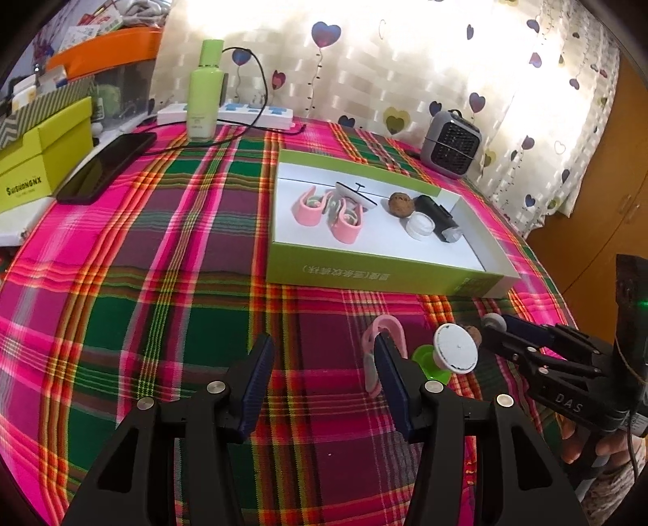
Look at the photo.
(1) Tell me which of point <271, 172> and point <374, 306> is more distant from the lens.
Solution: point <271, 172>
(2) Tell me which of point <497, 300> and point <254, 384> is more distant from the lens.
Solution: point <497, 300>
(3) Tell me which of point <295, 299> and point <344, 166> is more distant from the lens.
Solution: point <344, 166>
